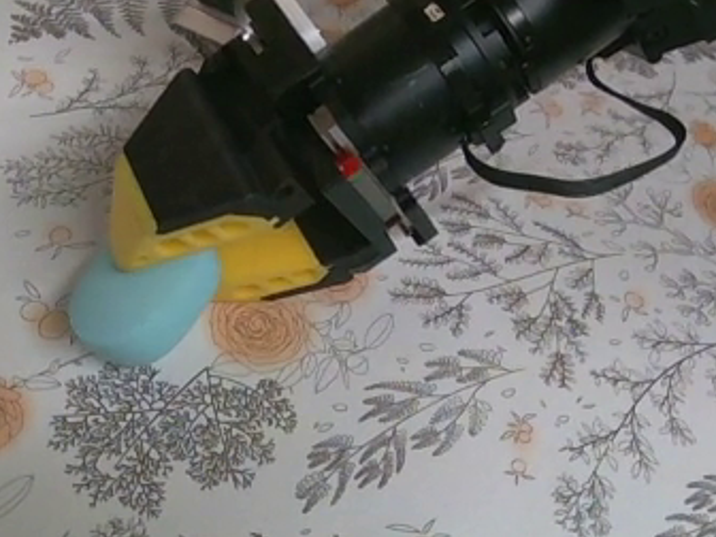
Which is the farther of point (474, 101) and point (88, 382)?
point (88, 382)

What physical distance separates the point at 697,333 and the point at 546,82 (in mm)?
166

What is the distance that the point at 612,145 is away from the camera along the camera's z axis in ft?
1.47

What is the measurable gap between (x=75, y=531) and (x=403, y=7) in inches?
7.96

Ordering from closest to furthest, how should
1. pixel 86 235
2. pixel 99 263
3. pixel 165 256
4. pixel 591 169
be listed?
pixel 165 256
pixel 99 263
pixel 86 235
pixel 591 169

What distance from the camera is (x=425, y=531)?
29.9 centimetres

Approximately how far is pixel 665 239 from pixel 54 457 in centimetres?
29.7

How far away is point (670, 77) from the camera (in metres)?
0.50

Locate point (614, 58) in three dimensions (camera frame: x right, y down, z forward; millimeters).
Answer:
(155, -127, 498)

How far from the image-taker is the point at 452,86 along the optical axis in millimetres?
265

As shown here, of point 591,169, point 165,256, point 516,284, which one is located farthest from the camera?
point 591,169

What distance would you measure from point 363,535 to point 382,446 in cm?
3.4

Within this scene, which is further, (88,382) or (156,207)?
(88,382)

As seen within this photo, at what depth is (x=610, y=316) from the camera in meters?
0.38

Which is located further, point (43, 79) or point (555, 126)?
point (555, 126)

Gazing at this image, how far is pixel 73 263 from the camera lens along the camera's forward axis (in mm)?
328

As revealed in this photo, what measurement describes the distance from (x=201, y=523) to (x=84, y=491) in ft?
0.13

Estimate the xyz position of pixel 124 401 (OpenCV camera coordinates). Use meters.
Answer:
(-0.084, 0.048, 0.300)

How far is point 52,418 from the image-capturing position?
0.951 feet

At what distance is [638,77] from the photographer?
0.49m

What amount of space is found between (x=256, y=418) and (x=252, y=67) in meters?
0.13

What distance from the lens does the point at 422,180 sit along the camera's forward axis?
401 millimetres

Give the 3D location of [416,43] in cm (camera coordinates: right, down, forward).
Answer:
(1.9, -7.2, 26.3)
